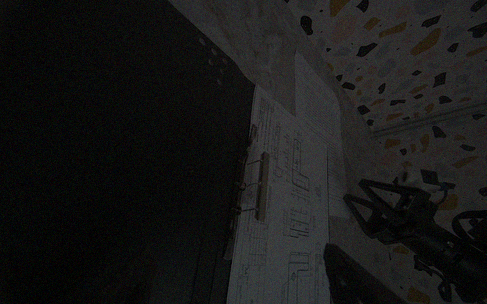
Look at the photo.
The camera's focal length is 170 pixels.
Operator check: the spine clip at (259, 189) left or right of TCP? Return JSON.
{"answer": "right"}
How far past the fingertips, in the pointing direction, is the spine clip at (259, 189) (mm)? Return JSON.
{"answer_mm": 81}
